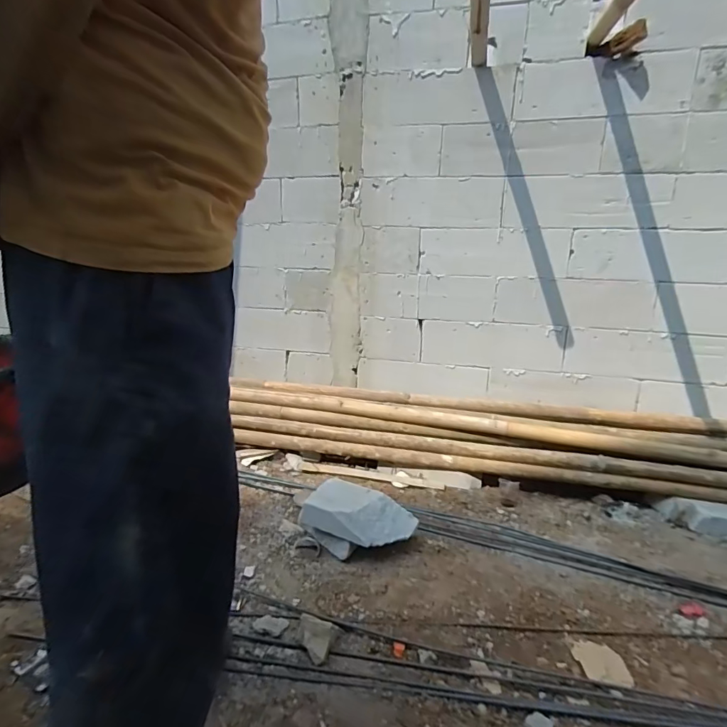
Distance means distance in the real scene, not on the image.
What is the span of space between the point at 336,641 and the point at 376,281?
4.614ft

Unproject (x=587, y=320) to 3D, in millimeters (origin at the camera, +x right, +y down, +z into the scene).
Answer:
(921, -186, 1880)

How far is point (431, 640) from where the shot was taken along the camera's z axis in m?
1.136

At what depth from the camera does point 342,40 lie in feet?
6.092

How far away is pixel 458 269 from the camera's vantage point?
1948mm

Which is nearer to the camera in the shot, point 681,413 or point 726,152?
point 726,152

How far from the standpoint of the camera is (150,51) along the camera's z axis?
405mm

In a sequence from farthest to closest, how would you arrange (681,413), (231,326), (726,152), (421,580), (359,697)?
(681,413)
(726,152)
(421,580)
(359,697)
(231,326)

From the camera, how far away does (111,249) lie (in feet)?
1.408

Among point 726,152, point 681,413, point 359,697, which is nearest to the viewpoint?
point 359,697

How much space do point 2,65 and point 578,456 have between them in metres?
1.890

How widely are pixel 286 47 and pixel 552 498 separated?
2.205 meters

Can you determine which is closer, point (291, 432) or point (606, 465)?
point (606, 465)

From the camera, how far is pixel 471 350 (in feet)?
6.644

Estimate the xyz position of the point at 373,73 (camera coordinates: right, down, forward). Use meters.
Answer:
(0.040, -1.246, 1.844)

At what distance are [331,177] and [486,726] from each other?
193.4cm

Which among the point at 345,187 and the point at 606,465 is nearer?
the point at 606,465

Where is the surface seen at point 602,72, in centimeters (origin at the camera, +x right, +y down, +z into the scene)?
(90.5, -110.6, 167.5)

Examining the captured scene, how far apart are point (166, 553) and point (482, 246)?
67.86 inches

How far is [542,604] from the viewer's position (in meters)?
1.250

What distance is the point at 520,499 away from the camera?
5.739ft

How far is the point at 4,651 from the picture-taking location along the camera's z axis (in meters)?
1.082

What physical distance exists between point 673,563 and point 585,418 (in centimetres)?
59.6
